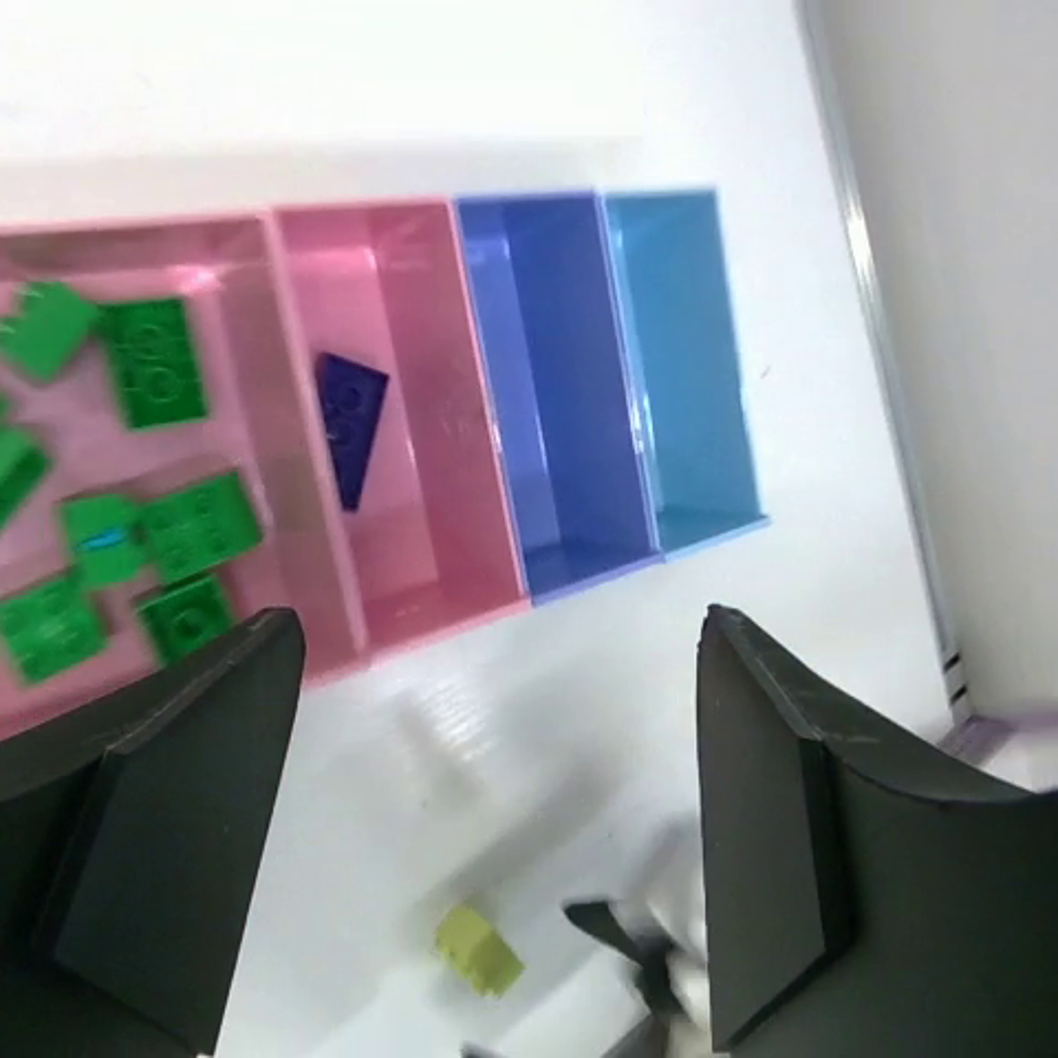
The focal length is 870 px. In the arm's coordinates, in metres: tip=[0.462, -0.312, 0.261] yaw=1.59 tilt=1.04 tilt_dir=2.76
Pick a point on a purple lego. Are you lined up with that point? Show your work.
Purple lego: at (349, 386)
Going straight down, the gripper lands at: (177, 593)
Offset right in the image: about 0.070 m
Offset up in the image: about 0.087 m
Image right, in the arm's axes = (cos(yaw), sin(yaw)) = (cos(1.59), sin(1.59)) = (-0.019, 1.000)
Image up, in the arm's axes = (-sin(yaw), cos(yaw)) = (-1.000, -0.019)
Move = offset right * image right + offset up * image up = 0.070 * (-0.019, 1.000) + 0.087 * (-1.000, -0.019) = (-0.088, 0.068) m
Goal = tip + move = (0.462, -0.312) + (-0.088, 0.068) = (0.374, -0.244) m
Length of the move = sqrt((-0.088)^2 + 0.068^2) = 0.111 m
Lined up (within 0.02 m)? 0.111 >= 0.02, so no
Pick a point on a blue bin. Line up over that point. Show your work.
Blue bin: at (538, 263)
Going straight down, the gripper lands at: (177, 593)
Offset right in the image: about 0.160 m
Offset up in the image: about 0.155 m
Image right, in the arm's axes = (cos(yaw), sin(yaw)) = (cos(1.59), sin(1.59)) = (-0.019, 1.000)
Image up, in the arm's axes = (-sin(yaw), cos(yaw)) = (-1.000, -0.019)
Move = offset right * image right + offset up * image up = 0.160 * (-0.019, 1.000) + 0.155 * (-1.000, -0.019) = (-0.158, 0.157) m
Goal = tip + move = (0.462, -0.312) + (-0.158, 0.157) = (0.304, -0.155) m
Length of the move = sqrt((-0.158)^2 + 0.157^2) = 0.223 m
Lined up before the move (within 0.02 m)? 0.223 >= 0.02, so no
